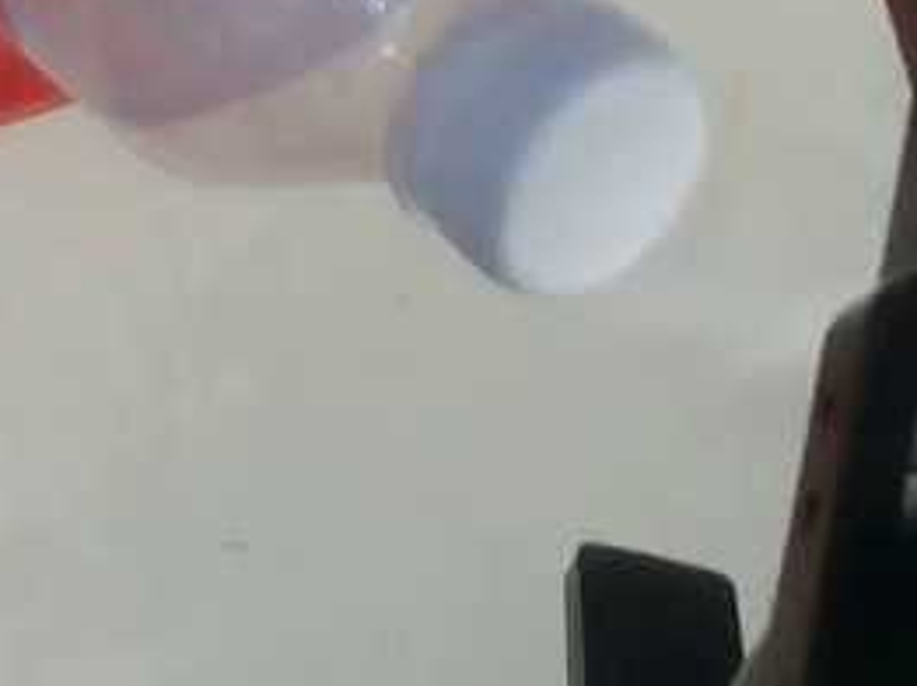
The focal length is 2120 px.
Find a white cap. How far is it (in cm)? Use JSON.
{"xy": [554, 124], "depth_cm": 22.4}
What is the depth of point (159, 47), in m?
0.249
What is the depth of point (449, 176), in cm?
23.0
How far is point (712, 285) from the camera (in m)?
0.681
